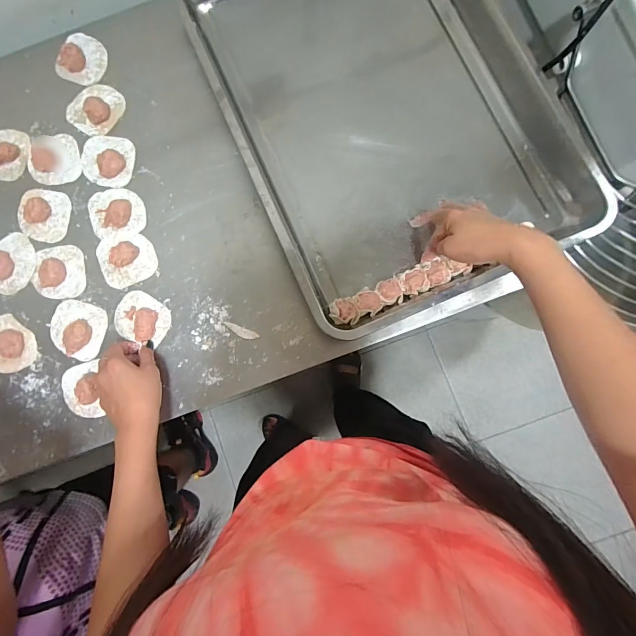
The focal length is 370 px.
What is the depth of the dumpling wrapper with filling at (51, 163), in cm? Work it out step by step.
Endpoints: (27, 164), (82, 164)
Real span ≈ 8.1 cm
Apparent span = 82 - 27 = 55 px
Depth = focal length * real span / apparent span = 370 * 8.1 / 55 = 54.5 cm
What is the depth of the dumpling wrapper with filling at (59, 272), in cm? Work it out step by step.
Endpoints: (59, 245), (59, 300)
Real span ≈ 7.6 cm
Apparent span = 300 - 245 = 55 px
Depth = focal length * real span / apparent span = 370 * 7.6 / 55 = 51.1 cm
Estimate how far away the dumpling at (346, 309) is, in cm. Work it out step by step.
Endpoints: (329, 310), (359, 310)
Real span ≈ 3.9 cm
Apparent span = 359 - 329 = 30 px
Depth = focal length * real span / apparent span = 370 * 3.9 / 30 = 48.1 cm
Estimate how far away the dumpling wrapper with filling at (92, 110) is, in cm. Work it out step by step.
Endpoints: (112, 87), (79, 131)
Real span ≈ 8.0 cm
Apparent span = sqrt((112 - 79)^2 + (131 - 87)^2) = 55 px
Depth = focal length * real span / apparent span = 370 * 8.0 / 55 = 53.8 cm
